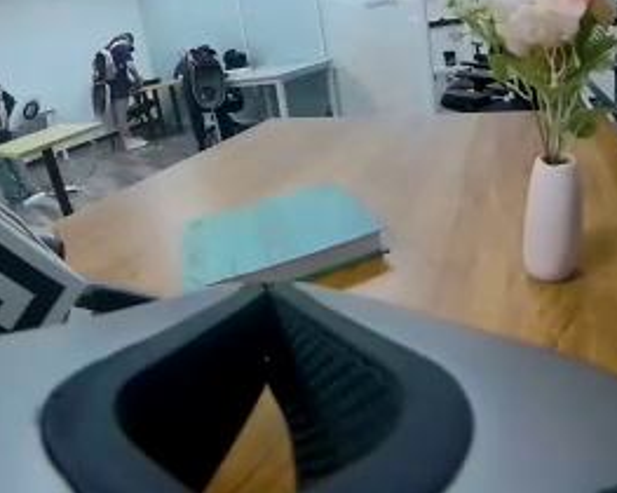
Q1. Need depth of the spot at <289, 64> from the camera. Measure in m.
A1. It's roughly 3.38m from the lens.

Q2. Could you estimate how far the spot at <73, 99> is from the camera (m)?
A2. Around 4.01m.

Q3. Checking: how far is the spot at <289, 252> from my camera right now (m)?
A3. The spot at <289, 252> sits about 0.42m away.

Q4. So how far away from us is the spot at <371, 64> in this picture (m)?
A4. 3.12m or so.

